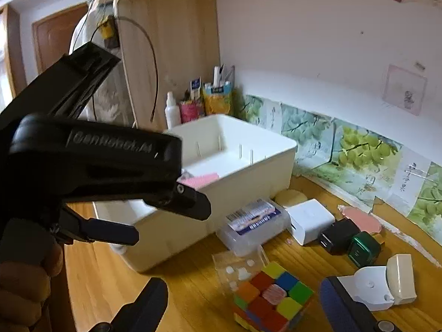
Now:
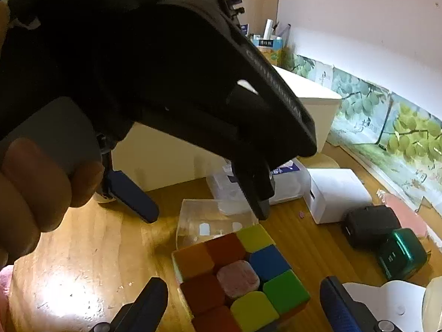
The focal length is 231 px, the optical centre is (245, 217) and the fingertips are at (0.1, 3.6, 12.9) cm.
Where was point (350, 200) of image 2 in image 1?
[320, 223]
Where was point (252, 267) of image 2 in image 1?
[279, 286]
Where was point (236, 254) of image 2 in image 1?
[268, 282]
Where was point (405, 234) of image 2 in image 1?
[362, 236]
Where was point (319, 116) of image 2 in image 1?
[283, 165]
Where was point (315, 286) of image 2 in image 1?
[315, 287]
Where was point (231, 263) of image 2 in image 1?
[268, 288]
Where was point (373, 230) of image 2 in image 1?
[341, 238]
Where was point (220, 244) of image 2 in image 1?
[258, 280]
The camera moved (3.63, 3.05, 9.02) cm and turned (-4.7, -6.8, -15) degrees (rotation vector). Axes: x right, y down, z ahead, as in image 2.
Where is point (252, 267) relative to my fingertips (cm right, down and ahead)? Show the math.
Match in image 1: (279, 286)
Lens distortion: small
Without the rotation = (279, 286) rotated by (4.7, 6.8, 15) degrees = (289, 277)
Parallax in x = 289 - 252 = 37 px
Pixels from centre = 289 - 245 = 44 px
Depth = (focal length * move right - pixels from centre * move ahead) / parallax = (231 * 3.63 - 44 * 9.02) / 37 = (838.53 - 396.88) / 37 = 441.65 / 37 = 11.9 cm
Right of the camera = (x - centre x) * depth / focal length = (252 - 245) * 11.9 / 231 = 0.4 cm
Down from the camera = (y - centre y) * depth / focal length = (267 - 217) * 11.9 / 231 = 2.6 cm
Offset = (right, down, depth) - fingertips = (0.4, 2.6, 11.9) - (0.1, 3.6, 12.9) = (0.3, -1.0, -1.0) cm
Is that point where the fingertips would close? maybe
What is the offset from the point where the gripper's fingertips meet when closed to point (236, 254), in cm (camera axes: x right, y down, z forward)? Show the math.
Match in image 1: (268, 282)
Lens distortion: small
Without the rotation = (268, 282) rotated by (4.7, 6.8, 15) degrees = (280, 270)
Parallax in x = 280 - 236 = 44 px
Pixels from centre = 280 - 245 = 35 px
Depth = (focal length * move right - pixels from centre * move ahead) / parallax = (231 * 3.63 - 35 * 9.02) / 44 = (838.53 - 315.7) / 44 = 522.83 / 44 = 11.9 cm
Right of the camera = (x - centre x) * depth / focal length = (236 - 245) * 11.9 / 231 = -0.5 cm
Down from the camera = (y - centre y) * depth / focal length = (254 - 217) * 11.9 / 231 = 1.9 cm
Offset = (right, down, depth) - fingertips = (-0.5, 1.9, 11.9) - (0.1, 3.6, 12.9) = (-0.6, -1.7, -1.0) cm
Is that point where the fingertips would close? no
